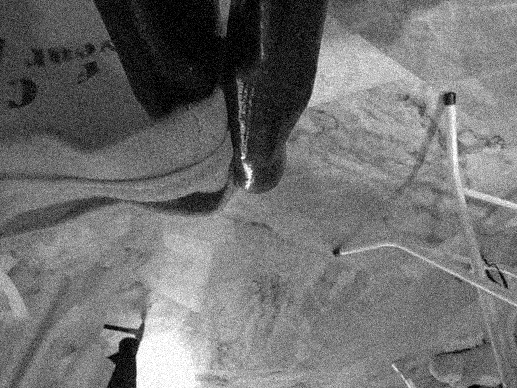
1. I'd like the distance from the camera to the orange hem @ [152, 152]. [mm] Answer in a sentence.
The range from the camera to the orange hem @ [152, 152] is 59 mm.
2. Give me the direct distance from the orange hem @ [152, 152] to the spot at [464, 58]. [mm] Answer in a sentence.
The vector from the orange hem @ [152, 152] to the spot at [464, 58] has a length of 931 mm.
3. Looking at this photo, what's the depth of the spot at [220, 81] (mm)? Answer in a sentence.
The camera is separated from the spot at [220, 81] by 60 mm.
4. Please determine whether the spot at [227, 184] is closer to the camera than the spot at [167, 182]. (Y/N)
N.
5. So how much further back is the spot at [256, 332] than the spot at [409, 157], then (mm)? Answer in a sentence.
The additional distance from the camera to the spot at [256, 332], beyond the spot at [409, 157], is 449 mm.
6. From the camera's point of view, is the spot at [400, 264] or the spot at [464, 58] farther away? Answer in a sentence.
Ranking the spot at [464, 58] and the spot at [400, 264] by depth, the farther comes out as the spot at [400, 264].
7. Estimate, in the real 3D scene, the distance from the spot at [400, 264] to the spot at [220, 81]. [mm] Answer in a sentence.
The distance separating the spot at [400, 264] and the spot at [220, 81] is roughly 1246 mm.
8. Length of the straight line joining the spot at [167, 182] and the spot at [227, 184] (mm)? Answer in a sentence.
Measured point to point, the spot at [167, 182] and the spot at [227, 184] are 24 mm apart.
